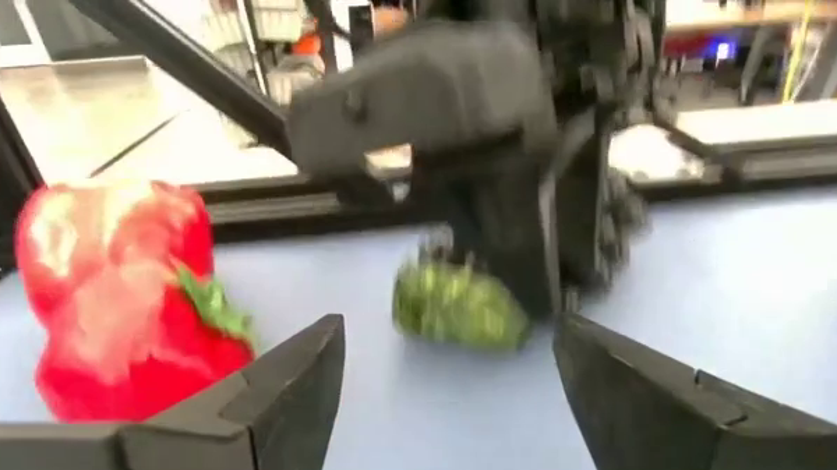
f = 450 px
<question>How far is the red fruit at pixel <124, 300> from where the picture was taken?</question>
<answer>Around 13.6 centimeters.</answer>
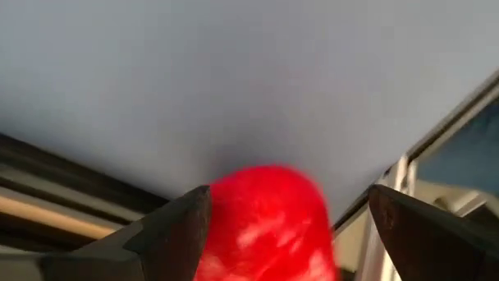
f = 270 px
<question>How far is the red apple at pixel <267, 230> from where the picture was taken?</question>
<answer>Around 12.3 centimeters.</answer>
